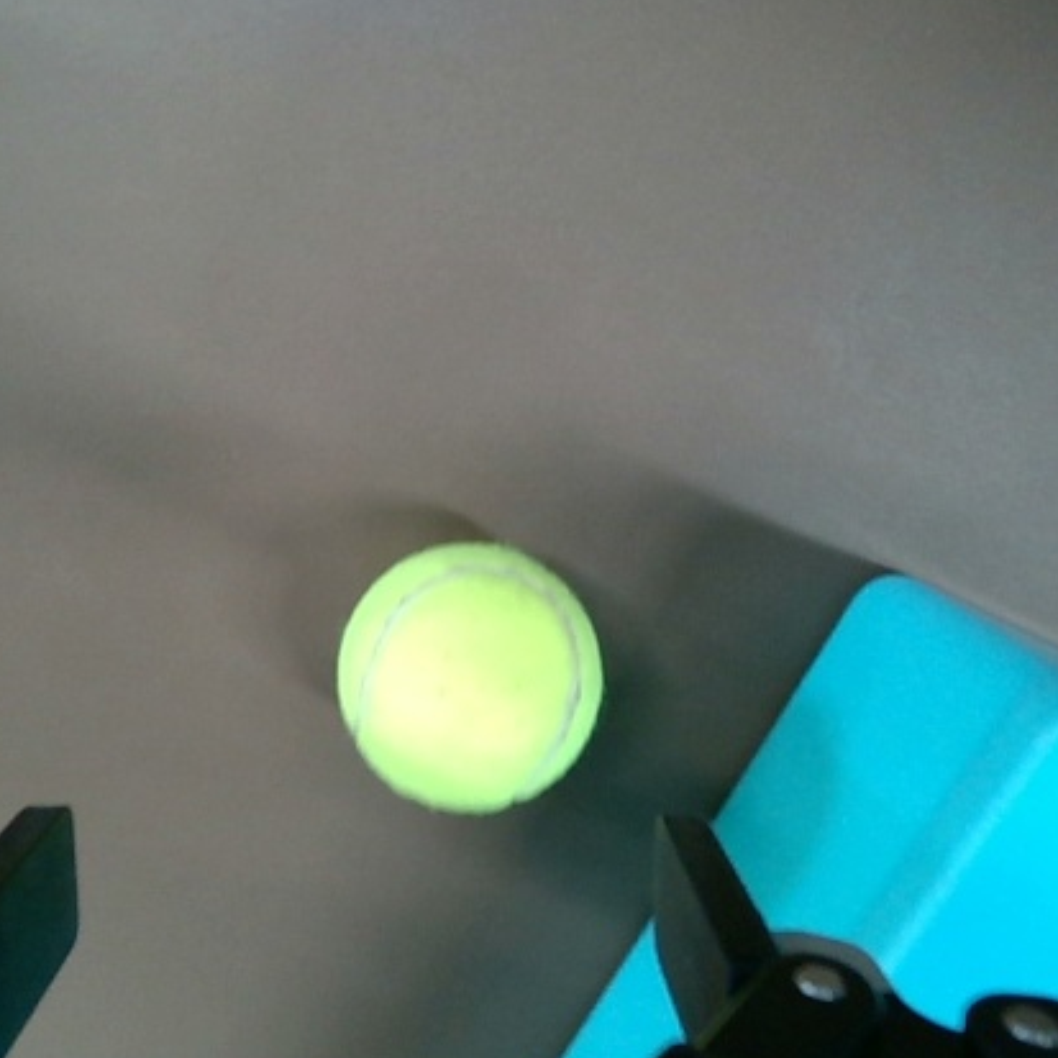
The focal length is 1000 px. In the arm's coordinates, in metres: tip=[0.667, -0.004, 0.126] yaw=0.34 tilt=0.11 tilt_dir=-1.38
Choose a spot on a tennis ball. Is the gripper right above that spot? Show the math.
Tennis ball: pixel (470, 669)
Spot straight below the gripper: (394, 667)
Gap right in the picture ≈ 0.018 m
Gap up in the picture ≈ 0.000 m
Picture right, in the arm's axes = (cos(yaw), sin(yaw)) = (cos(0.34), sin(0.34)) = (0.943, 0.333)
Picture up, in the arm's axes = (-sin(yaw), cos(yaw)) = (-0.333, 0.943)
Move = gap right · picture right + gap up · picture up = 0.018 · (0.943, 0.333) + 0.000 · (-0.333, 0.943) = (0.017, 0.006) m
Target = tip + move = (0.667, -0.004) + (0.017, 0.006) = (0.684, 0.002) m
Distance to move = √(0.017² + 0.006²) = 0.018 m
Lined up (within 0.02 m)? 0.018 < 0.02, so yes
